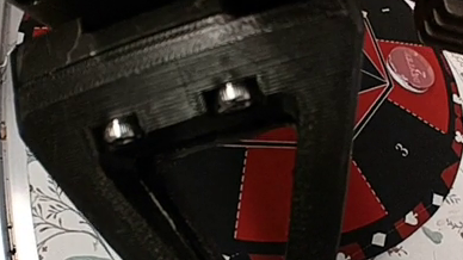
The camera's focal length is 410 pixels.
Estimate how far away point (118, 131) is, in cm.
6.6
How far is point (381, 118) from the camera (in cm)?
39.0
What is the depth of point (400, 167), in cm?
36.7
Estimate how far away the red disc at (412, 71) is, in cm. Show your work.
Physical size ≈ 6.0 cm
Edges: (391, 50), (429, 87)
Apparent size = √((429 − 391)² + (87 − 50)²) = 53 px
Depth = focal length × physical size ÷ apparent size = 410 × 6.0 ÷ 53 = 46.4 cm
